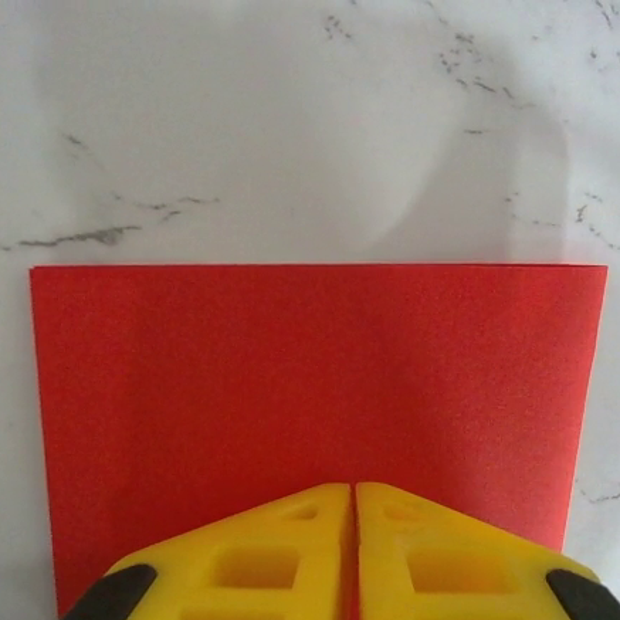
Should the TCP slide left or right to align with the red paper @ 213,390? Left.
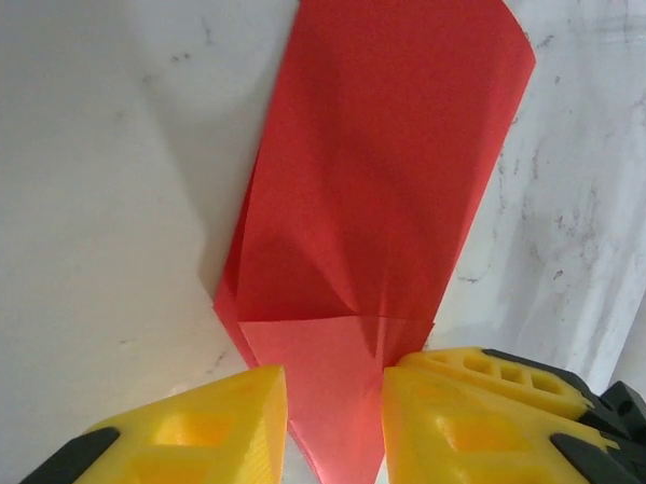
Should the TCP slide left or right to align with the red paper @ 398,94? Right.
